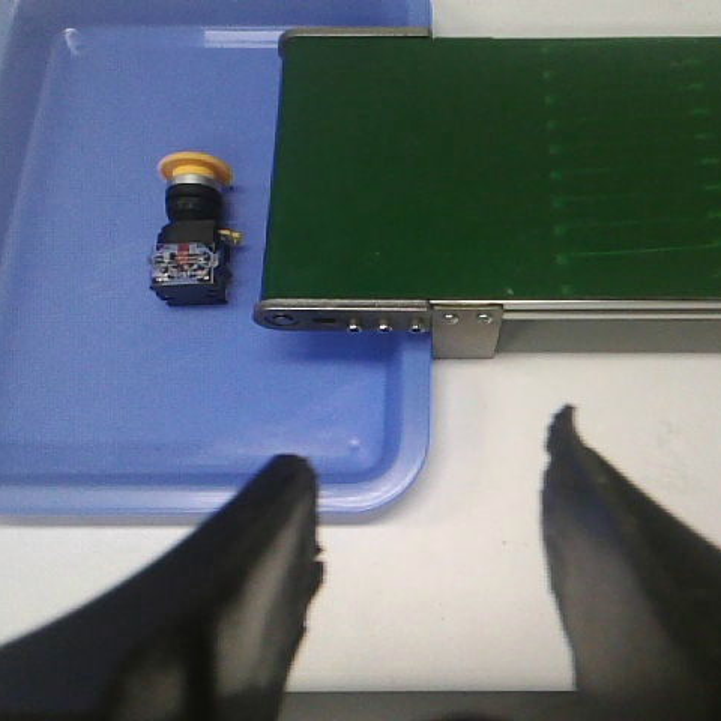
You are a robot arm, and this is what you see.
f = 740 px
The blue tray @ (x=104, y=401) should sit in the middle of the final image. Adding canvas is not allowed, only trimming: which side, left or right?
Right
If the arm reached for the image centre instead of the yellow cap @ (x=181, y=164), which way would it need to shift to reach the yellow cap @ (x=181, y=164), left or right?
Left
